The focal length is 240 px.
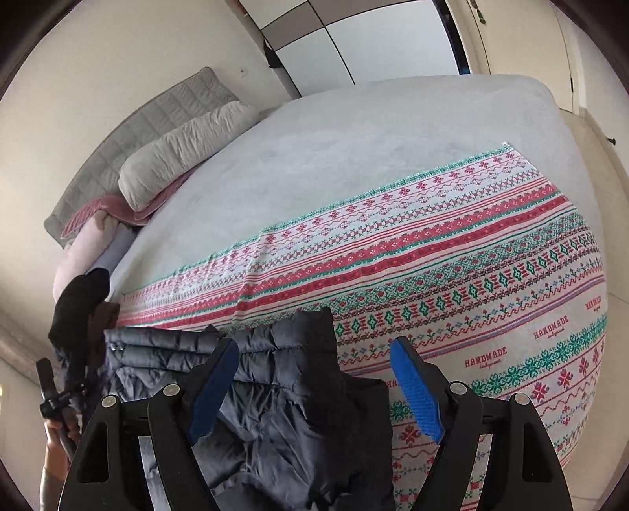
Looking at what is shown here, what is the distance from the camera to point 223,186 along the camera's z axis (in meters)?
0.71

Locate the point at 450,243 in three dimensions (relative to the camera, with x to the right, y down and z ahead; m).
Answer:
(0.153, -0.035, 0.246)

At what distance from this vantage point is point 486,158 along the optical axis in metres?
0.28

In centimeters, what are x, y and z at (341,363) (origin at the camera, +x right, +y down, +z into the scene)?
(2.5, 8.7, 22.5)

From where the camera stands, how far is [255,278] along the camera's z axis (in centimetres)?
35.6

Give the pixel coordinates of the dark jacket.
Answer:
[275,413]

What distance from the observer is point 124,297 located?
1.998 feet

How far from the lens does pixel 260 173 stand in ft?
2.04

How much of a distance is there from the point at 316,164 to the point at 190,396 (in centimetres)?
52.2

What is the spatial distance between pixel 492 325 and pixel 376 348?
0.11 m

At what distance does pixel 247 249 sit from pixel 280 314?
172 mm

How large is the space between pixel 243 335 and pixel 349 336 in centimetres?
10.6

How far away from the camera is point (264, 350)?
211mm

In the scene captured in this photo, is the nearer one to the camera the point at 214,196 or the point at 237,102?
the point at 214,196

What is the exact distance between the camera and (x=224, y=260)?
1.411ft

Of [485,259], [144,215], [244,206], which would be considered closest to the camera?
[485,259]

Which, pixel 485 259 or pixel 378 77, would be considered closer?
pixel 485 259

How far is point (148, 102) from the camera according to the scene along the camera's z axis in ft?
3.53
